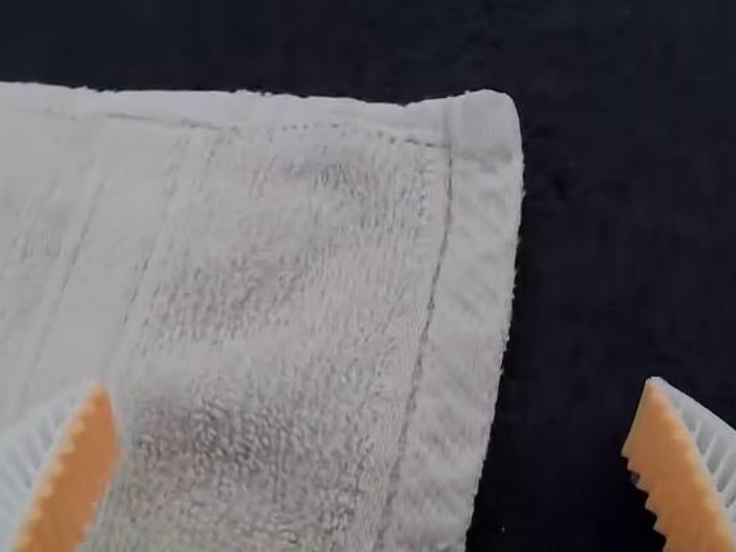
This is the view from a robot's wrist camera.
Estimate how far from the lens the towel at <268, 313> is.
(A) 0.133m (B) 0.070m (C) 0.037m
(A)
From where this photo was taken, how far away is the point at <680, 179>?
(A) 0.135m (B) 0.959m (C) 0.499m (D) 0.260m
(A)
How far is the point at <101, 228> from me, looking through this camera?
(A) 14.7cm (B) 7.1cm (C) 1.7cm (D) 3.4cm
(A)
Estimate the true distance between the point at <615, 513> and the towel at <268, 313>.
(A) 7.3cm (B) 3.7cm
(A)
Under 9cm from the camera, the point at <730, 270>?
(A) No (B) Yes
(A)
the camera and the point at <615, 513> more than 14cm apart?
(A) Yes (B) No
(B)
